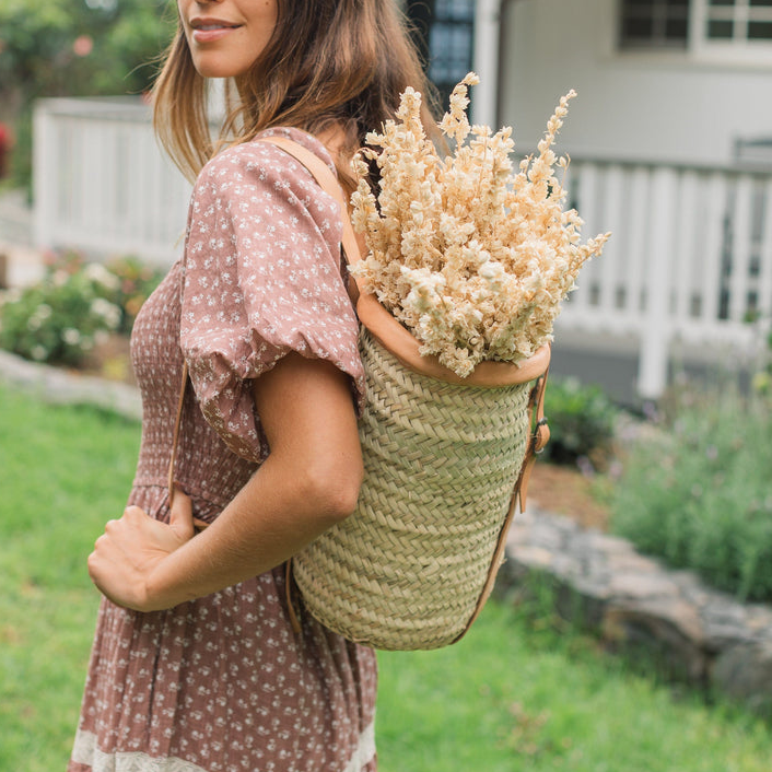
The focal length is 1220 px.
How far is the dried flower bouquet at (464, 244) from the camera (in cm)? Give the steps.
Endpoints: (466, 74), (466, 376)
Physical size ≈ 33.4 cm
Size in the image = 376 − 74 = 302 px
Distance = focal length × physical size ÷ size in the image = 1220 × 33.4 ÷ 302 = 134.9 cm
